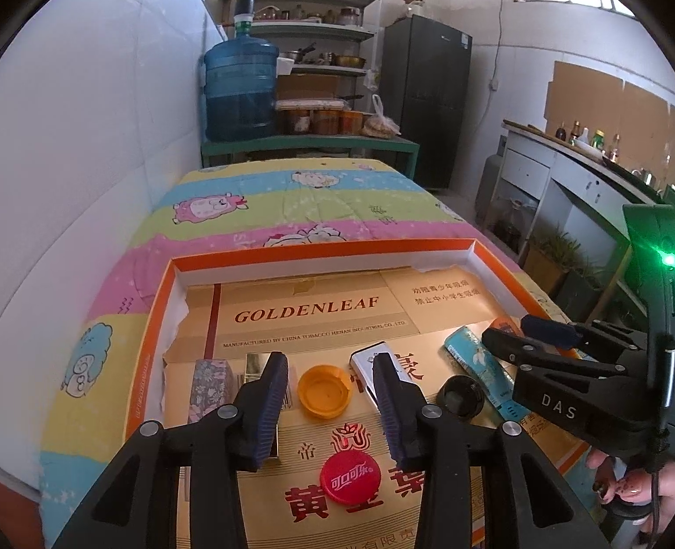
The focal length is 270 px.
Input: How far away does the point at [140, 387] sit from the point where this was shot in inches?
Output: Estimated at 4.3 inches.
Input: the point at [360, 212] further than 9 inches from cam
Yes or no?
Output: Yes.
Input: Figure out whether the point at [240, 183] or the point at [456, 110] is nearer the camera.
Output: The point at [240, 183] is nearer the lens.
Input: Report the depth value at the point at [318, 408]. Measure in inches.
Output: 5.3 inches from the camera.
